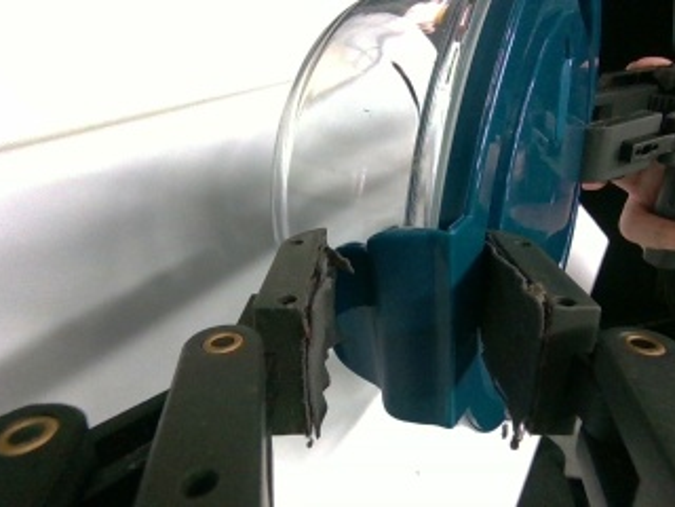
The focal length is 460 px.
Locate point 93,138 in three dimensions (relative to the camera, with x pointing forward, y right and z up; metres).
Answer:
(0.211, -0.109, 0.052)

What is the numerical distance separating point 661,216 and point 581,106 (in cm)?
12.8

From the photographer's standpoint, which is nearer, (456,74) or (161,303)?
(456,74)

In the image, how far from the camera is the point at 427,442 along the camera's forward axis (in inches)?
9.10

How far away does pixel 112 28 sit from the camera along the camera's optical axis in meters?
0.244

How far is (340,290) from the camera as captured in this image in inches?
4.02

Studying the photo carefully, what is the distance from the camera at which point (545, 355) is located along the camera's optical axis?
7.0 cm

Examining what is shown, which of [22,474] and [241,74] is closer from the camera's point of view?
[22,474]

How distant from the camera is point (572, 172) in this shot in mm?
177

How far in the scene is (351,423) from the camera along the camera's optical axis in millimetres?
215

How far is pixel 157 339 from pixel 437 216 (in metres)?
0.142

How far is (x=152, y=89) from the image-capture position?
0.239 m

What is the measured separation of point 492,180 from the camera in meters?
0.100

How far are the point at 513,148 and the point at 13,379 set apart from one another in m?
0.174

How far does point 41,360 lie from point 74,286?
3.1 cm

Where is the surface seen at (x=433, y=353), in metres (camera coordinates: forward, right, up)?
(0.094, 0.020, -0.021)

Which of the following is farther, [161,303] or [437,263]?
[161,303]
